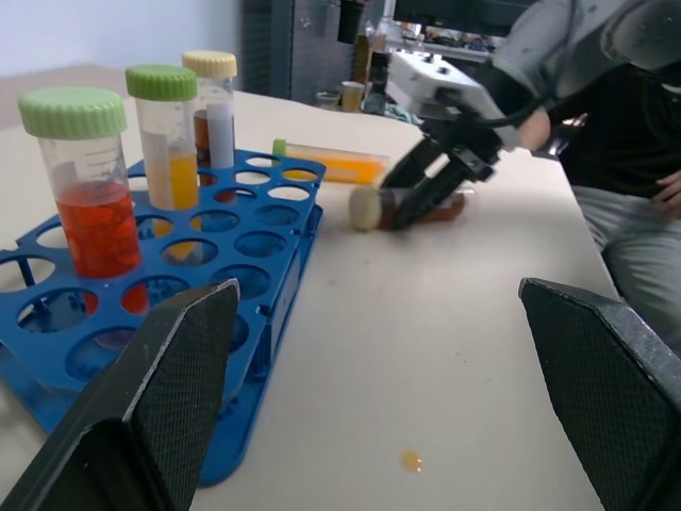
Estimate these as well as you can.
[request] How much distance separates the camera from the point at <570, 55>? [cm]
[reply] 28 centimeters.
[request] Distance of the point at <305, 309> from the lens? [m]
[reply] 0.25 meters.
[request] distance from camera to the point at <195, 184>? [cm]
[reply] 25 centimeters.
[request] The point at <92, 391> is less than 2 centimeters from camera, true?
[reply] No.
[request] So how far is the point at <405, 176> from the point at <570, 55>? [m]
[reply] 0.14 meters.
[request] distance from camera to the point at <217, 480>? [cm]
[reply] 16 centimeters.
